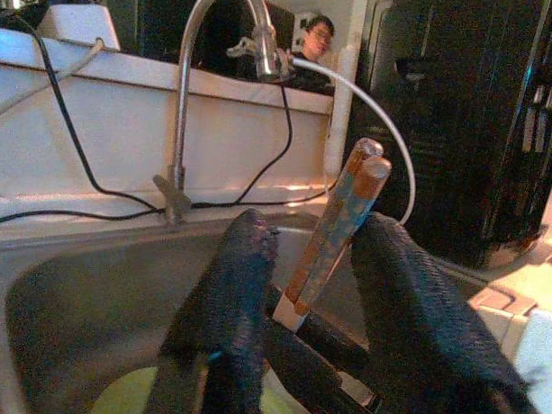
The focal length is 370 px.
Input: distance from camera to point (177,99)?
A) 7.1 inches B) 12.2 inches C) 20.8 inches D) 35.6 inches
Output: C
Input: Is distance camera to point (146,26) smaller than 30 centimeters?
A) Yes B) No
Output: B
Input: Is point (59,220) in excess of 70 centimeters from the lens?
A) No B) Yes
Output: A
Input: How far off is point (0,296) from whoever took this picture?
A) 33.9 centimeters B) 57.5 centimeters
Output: A
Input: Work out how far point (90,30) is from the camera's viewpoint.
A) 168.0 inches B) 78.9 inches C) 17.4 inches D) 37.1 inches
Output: C
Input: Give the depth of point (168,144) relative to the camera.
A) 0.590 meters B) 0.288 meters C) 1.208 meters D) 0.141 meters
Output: A
